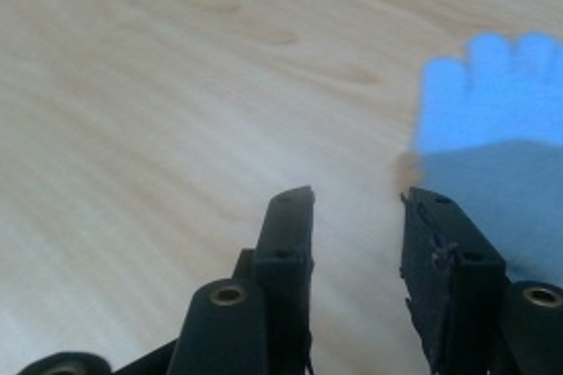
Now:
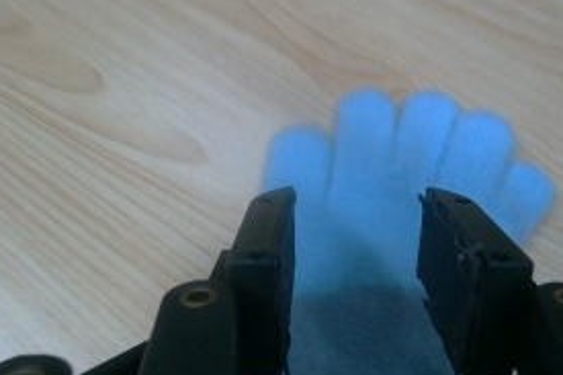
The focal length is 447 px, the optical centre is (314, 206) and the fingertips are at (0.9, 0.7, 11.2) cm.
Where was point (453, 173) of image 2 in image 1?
[558, 83]
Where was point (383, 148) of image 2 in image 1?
[505, 69]
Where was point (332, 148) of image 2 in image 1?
[469, 71]
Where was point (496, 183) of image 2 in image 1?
out of view
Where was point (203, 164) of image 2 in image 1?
[375, 85]
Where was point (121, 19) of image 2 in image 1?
[301, 0]
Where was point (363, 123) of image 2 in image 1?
[488, 55]
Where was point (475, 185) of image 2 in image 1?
out of view
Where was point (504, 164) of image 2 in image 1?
out of view
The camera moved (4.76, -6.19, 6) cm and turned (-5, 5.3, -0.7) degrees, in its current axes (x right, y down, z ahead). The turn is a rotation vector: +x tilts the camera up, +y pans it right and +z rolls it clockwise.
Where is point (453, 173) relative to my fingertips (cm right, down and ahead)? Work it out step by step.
In image 1: (558, 83)
Lens distortion: small
Without the rotation = (558, 83) rotated by (5, -5.3, 0.7) degrees = (514, 49)
Shift in y = 49 - 173 = -124 px
Pixels from centre = 49 - 206 = -157 px
Depth = (focal length × move down - pixels from centre × move ahead) / shift = (447 × (-6.19) - (-157) × 6) / (-124) = (-2766.93 - (-942)) / (-124) = -1824.93 / (-124) = 14.7 cm
Right of the camera = (x - centre x) × depth / focal length = (453 - 314) × 14.7 / 447 = 4.6 cm
Down from the camera = (y - centre y) × depth / focal length = (173 - 206) × 14.7 / 447 = -1.1 cm
Offset = (right, down, depth) - fingertips = (4.6, -1.1, 14.7) - (0.9, 0.7, 11.2) = (3.7, -1.8, 3.5) cm
Between the fingers? no
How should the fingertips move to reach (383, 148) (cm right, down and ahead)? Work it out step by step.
In image 1: (505, 69)
Lens distortion: small
Without the rotation = (505, 69) rotated by (5, -5.3, 0.7) degrees = (465, 33)
Shift in y = 33 - 148 = -115 px
Pixels from centre = 33 - 206 = -173 px
Depth = (focal length × move down - pixels from centre × move ahead) / shift = (447 × (-6.19) - (-173) × 6) / (-115) = (-2766.93 - (-1038)) / (-115) = -1728.93 / (-115) = 15.0 cm
Right of the camera = (x - centre x) × depth / focal length = (383 - 314) × 15.0 / 447 = 2.3 cm
Down from the camera = (y - centre y) × depth / focal length = (148 - 206) × 15.0 / 447 = -1.9 cm
Offset = (right, down, depth) - fingertips = (2.3, -1.9, 15.0) - (0.9, 0.7, 11.2) = (1.4, -2.6, 3.8) cm
Between the fingers? no
